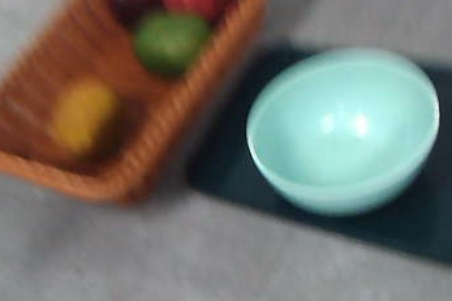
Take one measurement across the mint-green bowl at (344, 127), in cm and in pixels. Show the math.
Actual size ≈ 11.6 cm
Edges: (248, 131), (437, 131)
Size in the image = 437 − 248 = 189 px
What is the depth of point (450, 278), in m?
0.364
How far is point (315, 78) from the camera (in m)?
0.414
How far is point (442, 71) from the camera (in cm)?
43.9
